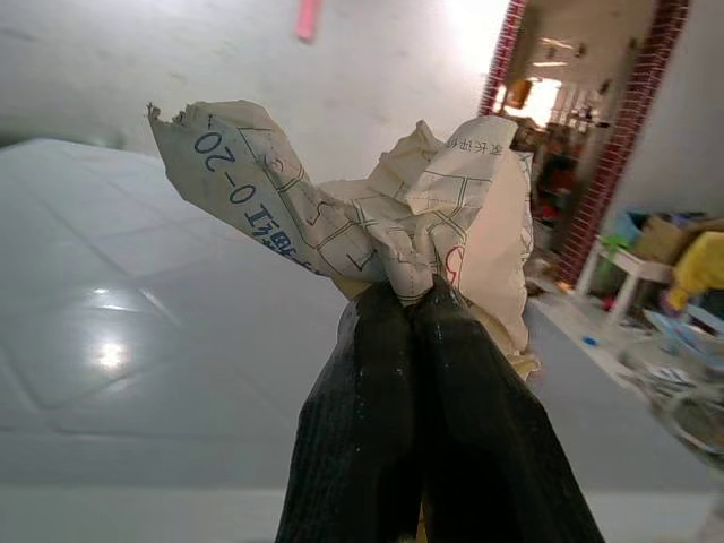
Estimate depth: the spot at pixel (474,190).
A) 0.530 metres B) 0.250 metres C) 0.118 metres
C
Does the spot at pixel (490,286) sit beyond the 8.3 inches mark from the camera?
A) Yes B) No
B
